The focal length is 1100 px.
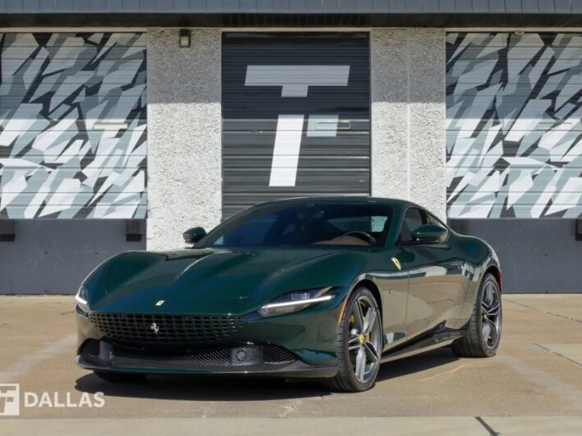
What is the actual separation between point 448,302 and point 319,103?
7.99 meters

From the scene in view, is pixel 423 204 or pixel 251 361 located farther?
pixel 423 204

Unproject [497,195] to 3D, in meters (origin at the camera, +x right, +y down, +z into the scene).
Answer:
(2.99, -0.32, 16.00)

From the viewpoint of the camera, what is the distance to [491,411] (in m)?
6.32

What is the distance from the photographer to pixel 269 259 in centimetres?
706

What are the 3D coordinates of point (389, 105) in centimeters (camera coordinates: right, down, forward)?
(141, -162, 1587)

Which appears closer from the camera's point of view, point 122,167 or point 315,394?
point 315,394

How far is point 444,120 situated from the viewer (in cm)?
1588

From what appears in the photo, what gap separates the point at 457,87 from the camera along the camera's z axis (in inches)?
630

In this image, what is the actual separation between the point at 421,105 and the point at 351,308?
9.56m

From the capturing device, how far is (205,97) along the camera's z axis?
15802mm

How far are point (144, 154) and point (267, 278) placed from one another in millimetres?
9436

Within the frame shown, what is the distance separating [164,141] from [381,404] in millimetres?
9811

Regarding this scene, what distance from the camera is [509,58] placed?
16.1m

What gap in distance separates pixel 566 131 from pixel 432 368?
8656mm

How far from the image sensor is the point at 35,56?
15874 millimetres

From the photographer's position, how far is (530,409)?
6385 millimetres

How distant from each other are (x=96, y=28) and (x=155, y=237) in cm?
311

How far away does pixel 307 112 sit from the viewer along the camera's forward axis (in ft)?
52.2

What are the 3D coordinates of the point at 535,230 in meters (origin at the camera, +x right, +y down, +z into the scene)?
(3.53, 0.18, 15.89)

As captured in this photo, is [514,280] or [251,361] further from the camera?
[514,280]
